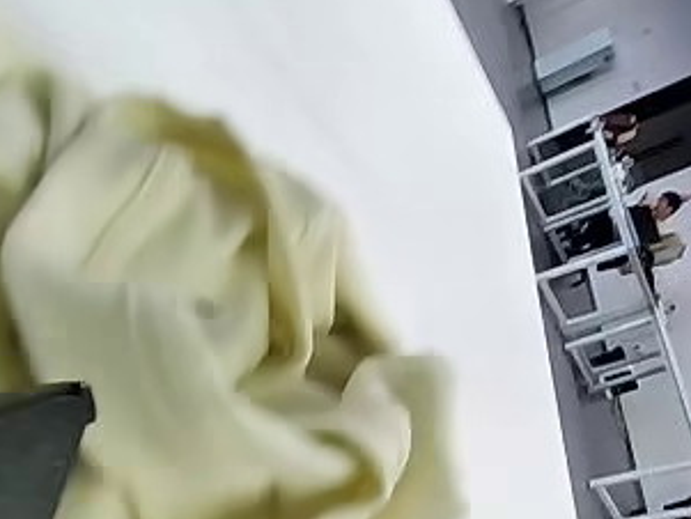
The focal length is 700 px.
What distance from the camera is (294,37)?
383mm

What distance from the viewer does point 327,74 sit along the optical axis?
40.4 cm

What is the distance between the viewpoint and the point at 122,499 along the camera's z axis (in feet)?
0.39

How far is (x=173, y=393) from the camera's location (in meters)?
0.12

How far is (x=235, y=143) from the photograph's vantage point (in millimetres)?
182

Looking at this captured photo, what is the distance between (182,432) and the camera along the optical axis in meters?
0.12
